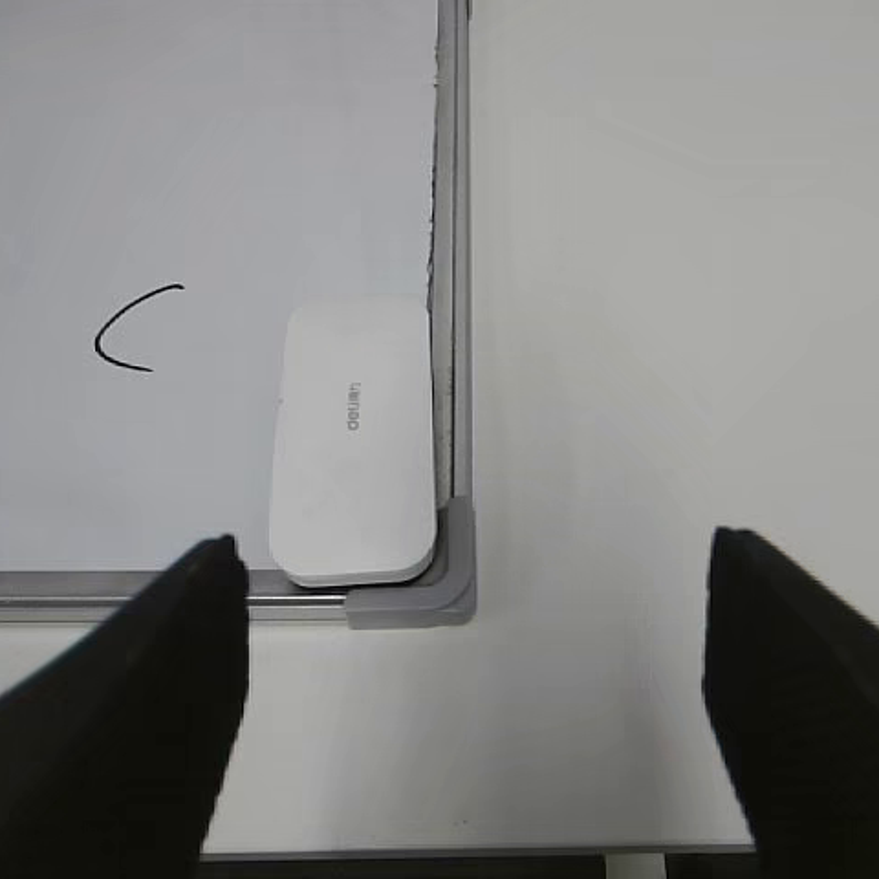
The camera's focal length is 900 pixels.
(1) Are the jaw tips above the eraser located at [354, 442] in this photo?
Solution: No.
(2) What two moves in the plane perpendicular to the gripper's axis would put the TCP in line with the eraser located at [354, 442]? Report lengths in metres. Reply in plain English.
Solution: It's 0.044 m left and 0.089 m down in the gripper's frame.
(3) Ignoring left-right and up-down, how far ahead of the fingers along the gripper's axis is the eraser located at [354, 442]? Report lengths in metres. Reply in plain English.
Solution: I'd say 0.224 m.
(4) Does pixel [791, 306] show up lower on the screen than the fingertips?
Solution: No.
